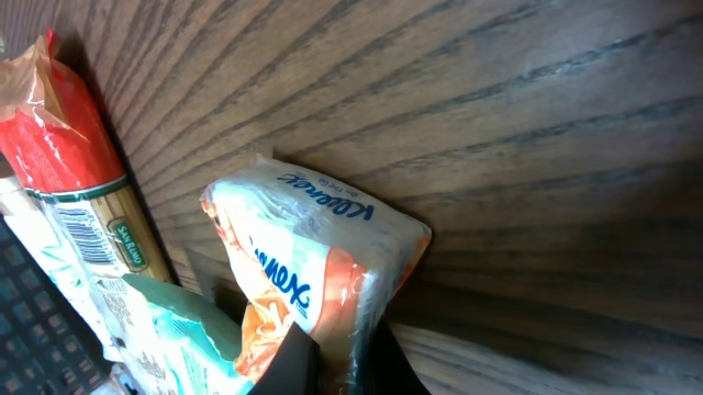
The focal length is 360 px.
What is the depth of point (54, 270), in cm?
23.9
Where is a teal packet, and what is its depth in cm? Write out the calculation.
Position in the image: (199, 334)
Edges: (162, 345), (224, 314)
Size in pixels = sqrt((224 - 162)^2 + (345 - 314)^2) = 69 px
Real size ≈ 3.0 cm
Distance = focal length * real size / size in pixels = 360 * 3.0 / 69 = 15.7 cm
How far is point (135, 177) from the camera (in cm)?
18.8
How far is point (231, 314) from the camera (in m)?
0.18
